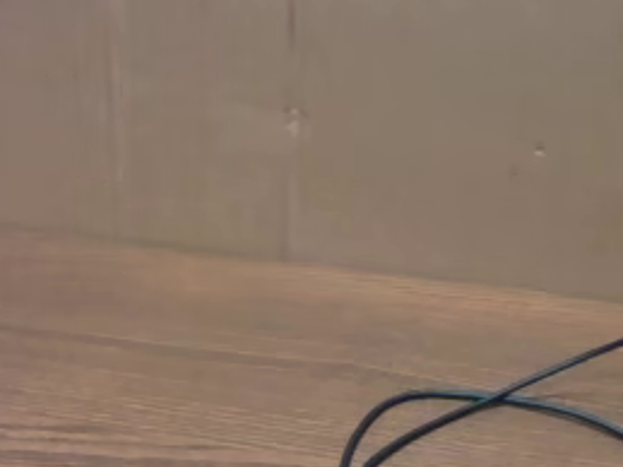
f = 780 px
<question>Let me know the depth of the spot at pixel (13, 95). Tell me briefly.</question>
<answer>About 68.3 cm.</answer>
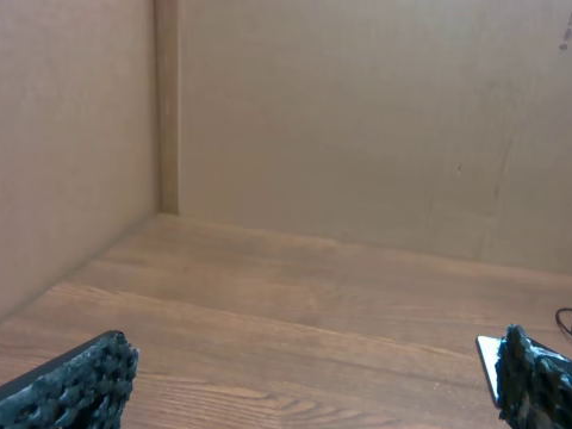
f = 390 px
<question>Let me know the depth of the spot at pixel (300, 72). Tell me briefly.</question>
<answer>About 90.7 cm.</answer>
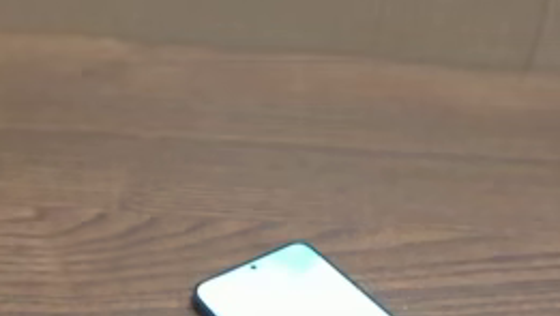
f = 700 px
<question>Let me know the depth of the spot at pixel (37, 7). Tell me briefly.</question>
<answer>About 58.7 cm.</answer>
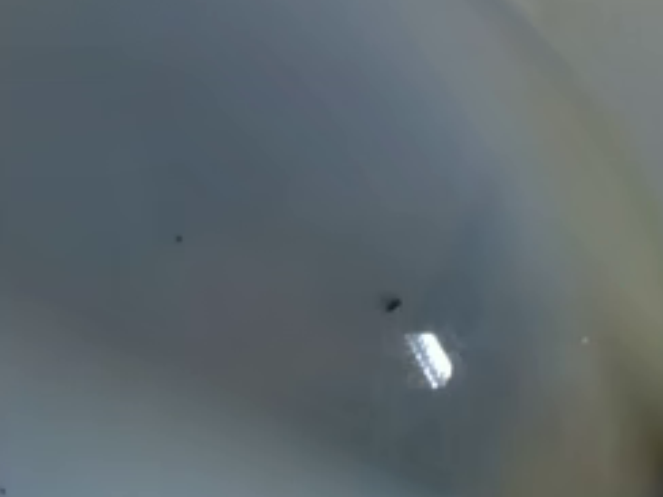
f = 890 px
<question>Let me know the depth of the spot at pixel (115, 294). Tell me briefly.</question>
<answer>About 8.1 cm.</answer>
